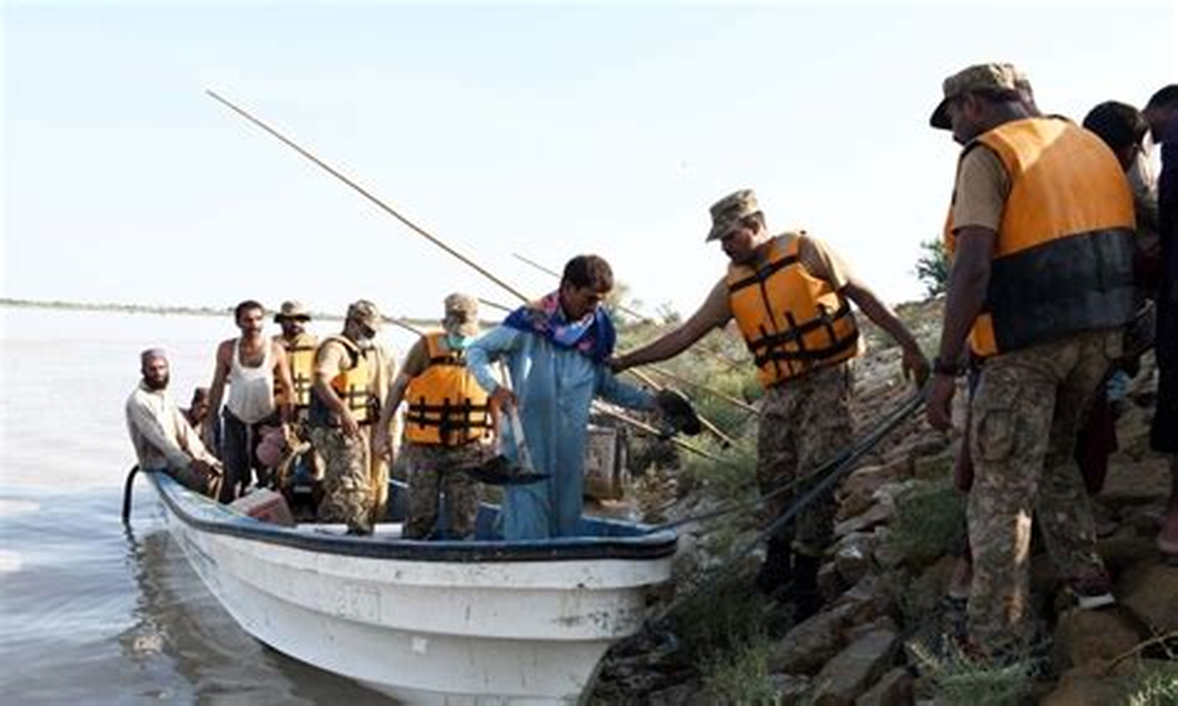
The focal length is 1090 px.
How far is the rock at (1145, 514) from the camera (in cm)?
420.3
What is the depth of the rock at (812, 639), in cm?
454.7
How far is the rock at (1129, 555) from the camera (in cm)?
398.4
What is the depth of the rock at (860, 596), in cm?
461.3
